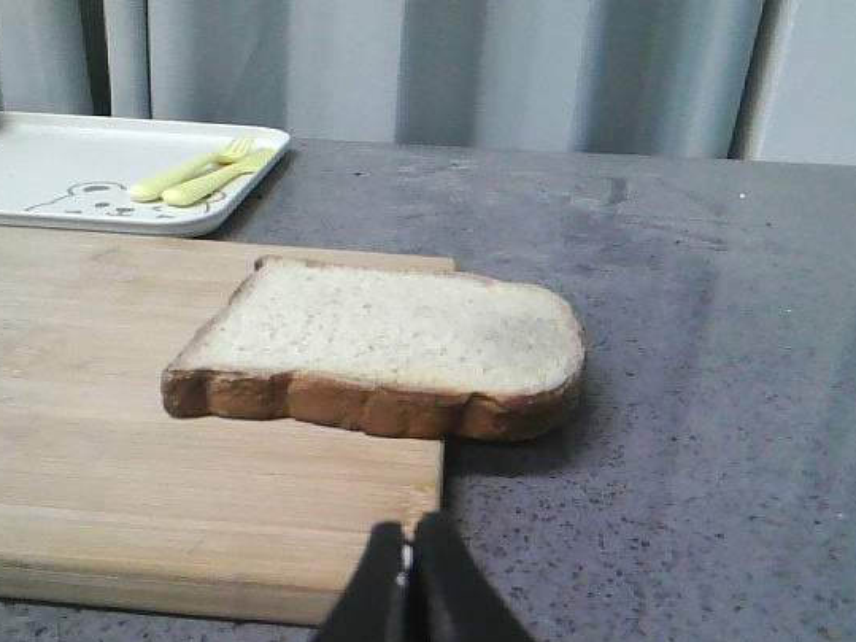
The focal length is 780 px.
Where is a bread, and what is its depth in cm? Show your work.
Position in the image: (389, 353)
Opposite edges: (196, 335), (580, 368)
Size in the image = sqrt((580 - 196)^2 + (368 - 335)^2) = 385 px
True size: about 13.4 cm
Depth = focal length * true size / size in the image = 780 * 13.4 / 385 = 27.1 cm
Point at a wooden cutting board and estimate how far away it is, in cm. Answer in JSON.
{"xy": [54, 485], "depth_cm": 22.5}
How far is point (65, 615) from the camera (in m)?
0.20
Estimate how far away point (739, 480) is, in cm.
26.6
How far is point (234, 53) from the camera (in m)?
0.71
